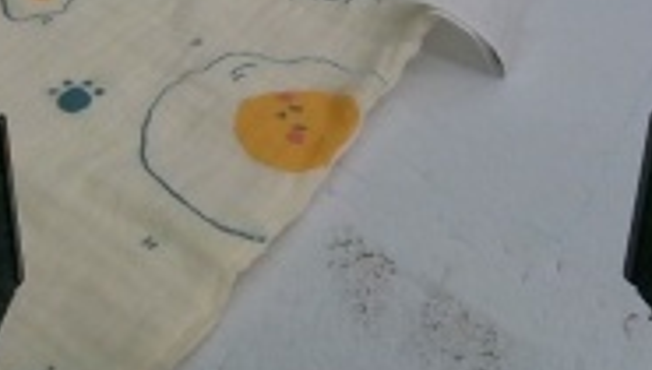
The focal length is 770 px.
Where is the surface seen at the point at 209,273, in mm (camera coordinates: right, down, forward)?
(-29, 22, 190)

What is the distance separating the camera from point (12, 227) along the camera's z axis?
100 millimetres

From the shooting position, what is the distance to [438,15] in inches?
10.14

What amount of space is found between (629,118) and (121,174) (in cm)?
15.3

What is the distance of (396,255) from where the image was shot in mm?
200

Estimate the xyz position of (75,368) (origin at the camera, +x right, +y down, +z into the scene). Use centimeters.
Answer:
(-5.6, 4.1, 17.0)

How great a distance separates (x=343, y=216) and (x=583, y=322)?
0.063 m

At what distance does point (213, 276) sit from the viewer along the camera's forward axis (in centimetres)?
18.9

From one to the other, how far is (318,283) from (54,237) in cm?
6.8

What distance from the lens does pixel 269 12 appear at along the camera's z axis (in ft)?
0.846

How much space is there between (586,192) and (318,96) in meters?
0.080

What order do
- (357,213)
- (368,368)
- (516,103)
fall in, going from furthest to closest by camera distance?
(516,103) → (357,213) → (368,368)

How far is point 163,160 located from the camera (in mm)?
211

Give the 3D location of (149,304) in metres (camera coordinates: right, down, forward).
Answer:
(-0.042, 0.029, 0.182)

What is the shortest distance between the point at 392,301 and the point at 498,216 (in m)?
0.041

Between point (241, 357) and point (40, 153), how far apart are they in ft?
0.273

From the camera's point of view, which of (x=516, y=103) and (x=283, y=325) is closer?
(x=283, y=325)

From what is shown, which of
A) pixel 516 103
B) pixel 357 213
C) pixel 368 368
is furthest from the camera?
pixel 516 103

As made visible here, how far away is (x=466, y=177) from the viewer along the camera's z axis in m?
0.220

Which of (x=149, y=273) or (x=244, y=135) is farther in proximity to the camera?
(x=244, y=135)

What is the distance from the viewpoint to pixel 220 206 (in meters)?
0.203

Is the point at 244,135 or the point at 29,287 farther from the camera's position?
the point at 244,135

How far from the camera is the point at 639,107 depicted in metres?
0.247
